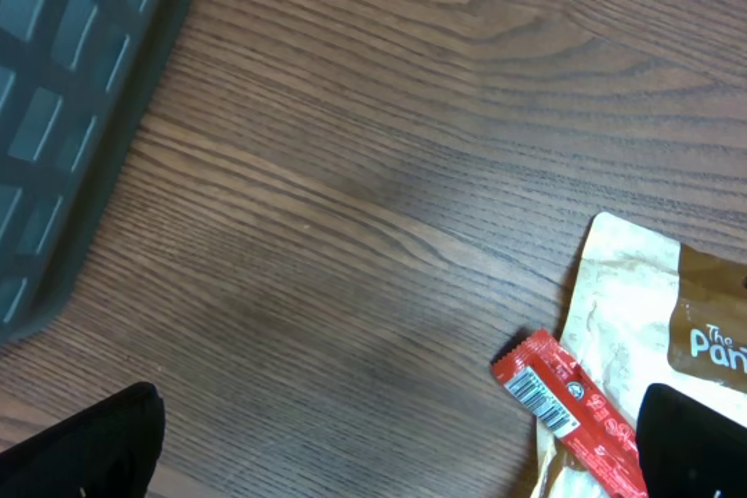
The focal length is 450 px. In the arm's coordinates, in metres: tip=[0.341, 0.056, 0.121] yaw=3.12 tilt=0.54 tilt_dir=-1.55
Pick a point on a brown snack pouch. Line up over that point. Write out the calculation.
Brown snack pouch: at (689, 320)
Going straight down, the gripper lands at: (399, 339)
Gap right in the image ≈ 0.131 m
Gap up in the image ≈ 0.012 m
Image right, in the arm's axes = (cos(yaw), sin(yaw)) = (cos(3.12), sin(3.12)) = (-1.000, 0.022)
Image up, in the arm's axes = (-sin(yaw), cos(yaw)) = (-0.022, -1.000)
Move = gap right × image right + gap up × image up = 0.131 × (-1.000, 0.022) + 0.012 × (-0.022, -1.000) = (-0.131, -0.009) m
New position = tip + move = (0.341, 0.056) + (-0.131, -0.009) = (0.210, 0.047) m
Length of the move = √((-0.131)² + (-0.009)²) = 0.131 m
Lined up to begin with (within 0.02 m)? 0.131 ≥ 0.02, so no
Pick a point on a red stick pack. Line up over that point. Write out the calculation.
Red stick pack: at (538, 372)
Going straight down, the gripper lands at: (399, 339)
Gap right in the image ≈ 0.064 m
Gap up in the image ≈ -0.014 m
Image right, in the arm's axes = (cos(yaw), sin(yaw)) = (cos(3.12), sin(3.12)) = (-1.000, 0.022)
Image up, in the arm's axes = (-sin(yaw), cos(yaw)) = (-0.022, -1.000)
Move = gap right × image right + gap up × image up = 0.064 × (-1.000, 0.022) + (-0.014) × (-0.022, -1.000) = (-0.064, 0.015) m
New position = tip + move = (0.341, 0.056) + (-0.064, 0.015) = (0.277, 0.071) m
Length of the move = √((-0.064)² + 0.015²) = 0.066 m
Lined up to begin with (within 0.02 m)? 0.066 ≥ 0.02, so no
